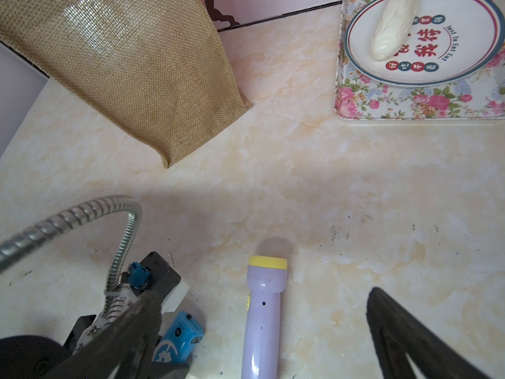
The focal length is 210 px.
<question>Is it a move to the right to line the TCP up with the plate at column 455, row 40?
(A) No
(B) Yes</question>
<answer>B</answer>
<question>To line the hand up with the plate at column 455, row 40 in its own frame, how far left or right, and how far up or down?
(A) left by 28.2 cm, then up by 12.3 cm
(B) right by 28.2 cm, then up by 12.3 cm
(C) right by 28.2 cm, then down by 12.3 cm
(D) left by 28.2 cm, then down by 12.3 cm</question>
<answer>B</answer>
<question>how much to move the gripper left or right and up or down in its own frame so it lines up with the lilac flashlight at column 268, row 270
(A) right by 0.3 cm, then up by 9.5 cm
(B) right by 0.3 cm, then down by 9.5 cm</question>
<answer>B</answer>
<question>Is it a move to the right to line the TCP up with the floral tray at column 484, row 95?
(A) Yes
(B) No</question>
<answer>A</answer>
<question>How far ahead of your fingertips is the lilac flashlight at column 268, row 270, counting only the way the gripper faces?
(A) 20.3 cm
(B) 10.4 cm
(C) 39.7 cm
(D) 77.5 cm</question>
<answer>B</answer>
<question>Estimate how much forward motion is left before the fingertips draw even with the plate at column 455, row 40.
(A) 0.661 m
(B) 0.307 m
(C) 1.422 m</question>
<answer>B</answer>
